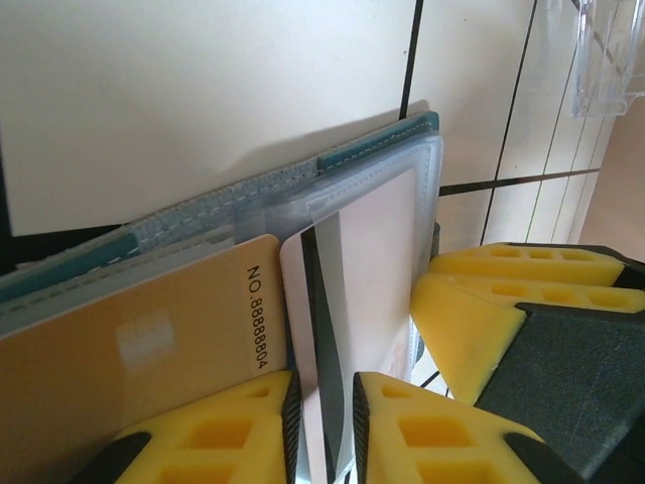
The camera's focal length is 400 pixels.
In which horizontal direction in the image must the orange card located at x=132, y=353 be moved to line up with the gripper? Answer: right
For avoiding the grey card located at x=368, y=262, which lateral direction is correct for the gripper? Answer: left
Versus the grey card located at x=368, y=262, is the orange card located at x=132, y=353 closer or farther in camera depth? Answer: closer
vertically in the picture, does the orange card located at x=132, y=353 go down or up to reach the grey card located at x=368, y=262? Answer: up
